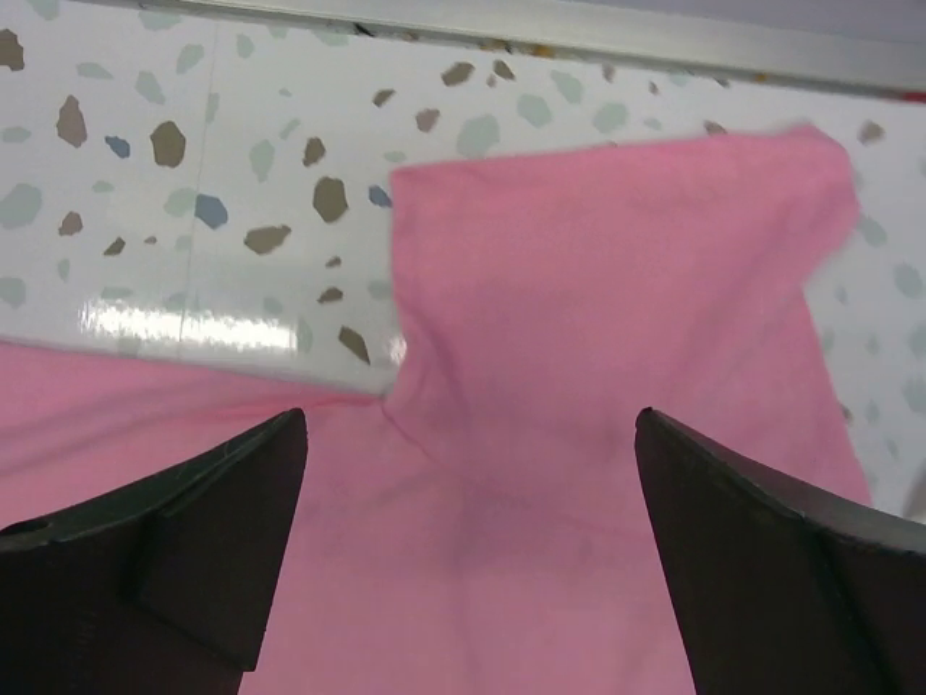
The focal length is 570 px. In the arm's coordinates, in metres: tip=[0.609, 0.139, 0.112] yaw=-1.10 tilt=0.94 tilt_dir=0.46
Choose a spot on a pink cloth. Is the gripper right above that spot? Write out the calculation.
Pink cloth: at (470, 553)
Spot straight below the gripper: (467, 414)
Gap right in the image ≈ 0.002 m
Gap up in the image ≈ -0.058 m
Image right, in the arm's axes = (cos(yaw), sin(yaw)) = (cos(-1.10), sin(-1.10)) = (0.454, -0.891)
Image up, in the arm's axes = (-sin(yaw), cos(yaw)) = (0.891, 0.454)
Move = gap right · image right + gap up · image up = 0.002 · (0.454, -0.891) + (-0.058) · (0.891, 0.454) = (-0.051, -0.028) m
New position = tip + move = (0.609, 0.139) + (-0.051, -0.028) = (0.558, 0.111) m
Distance to move = √((-0.051)² + (-0.028)²) = 0.058 m
Lined up (within 0.02 m)? 0.058 ≥ 0.02, so no
